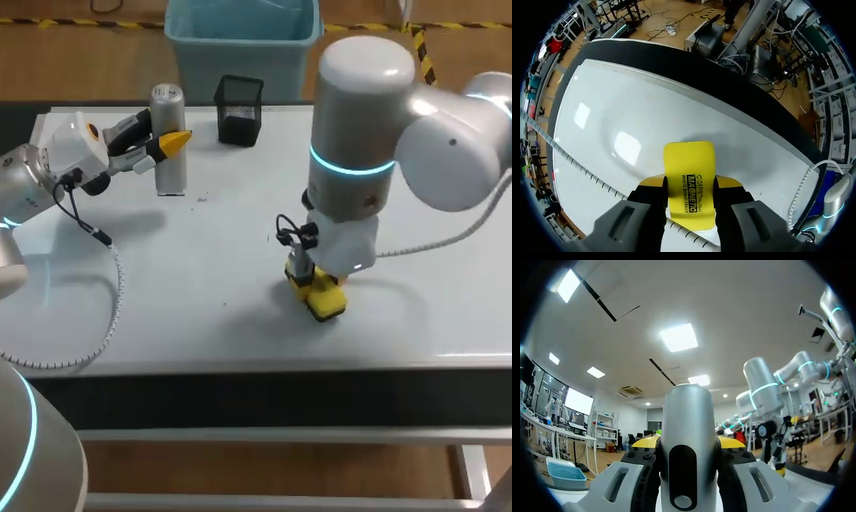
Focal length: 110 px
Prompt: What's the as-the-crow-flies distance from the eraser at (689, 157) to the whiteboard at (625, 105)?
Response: Approx. 12.6 cm.

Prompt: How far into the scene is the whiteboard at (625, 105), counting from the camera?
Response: Approx. 14.6 cm.

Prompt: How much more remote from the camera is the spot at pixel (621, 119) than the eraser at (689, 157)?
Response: Approx. 4.7 cm.

